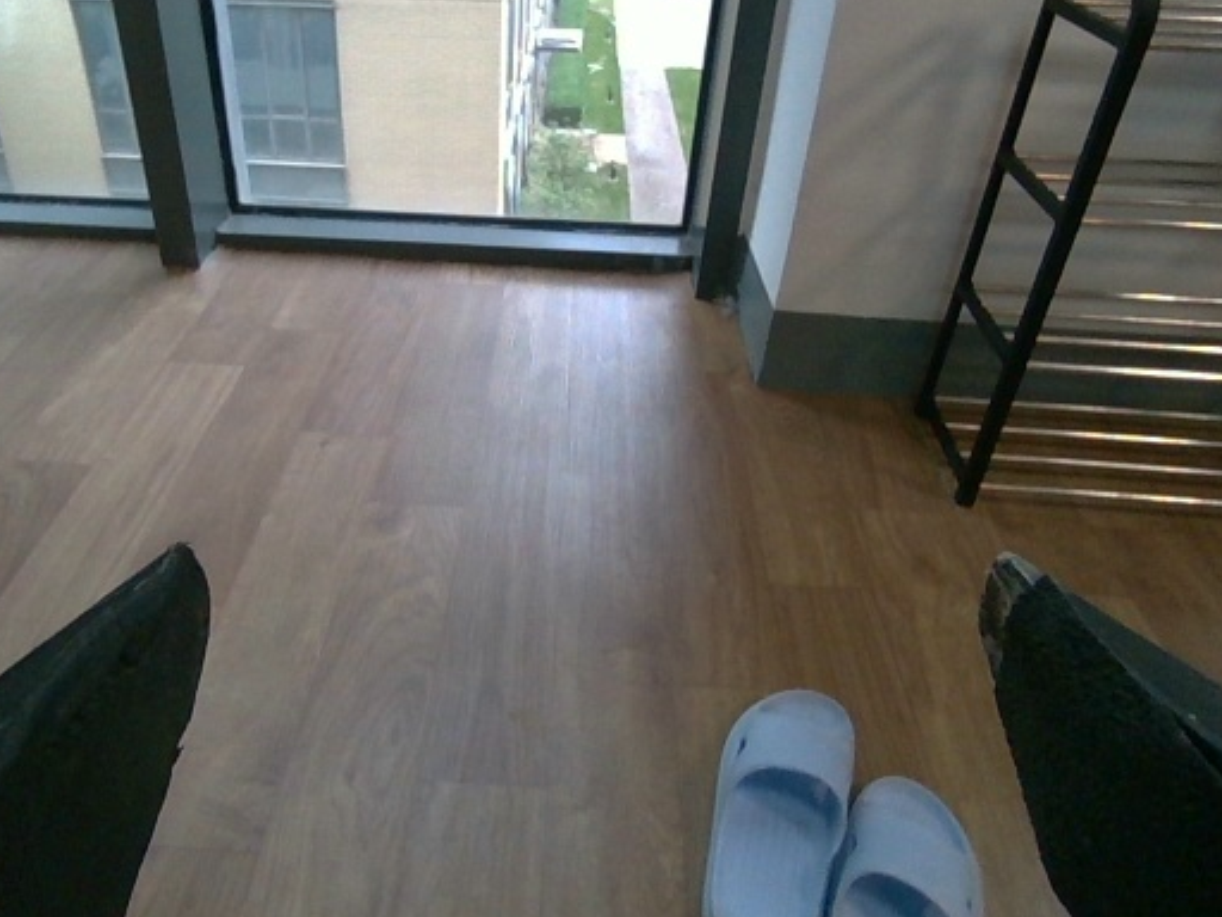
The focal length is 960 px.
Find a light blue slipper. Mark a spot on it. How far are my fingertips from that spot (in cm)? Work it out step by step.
Where the fingertips would meet: at (583, 577), depth ≈ 10.2 cm
Light blue slipper: at (784, 772), depth ≈ 60.8 cm
Ahead = object depth - fingertip depth = 60.8 - 10.2 = 50.6 cm
Right of the fingertips ≈ 17.3 cm
Down from the fingertips ≈ 23.2 cm
Total distance = √(ahead² + right² + down²) = √(50.6² + 17.3² + 23.2²) = 58.3 cm
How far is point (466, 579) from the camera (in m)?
0.800
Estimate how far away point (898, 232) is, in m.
1.007
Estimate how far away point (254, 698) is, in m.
0.700
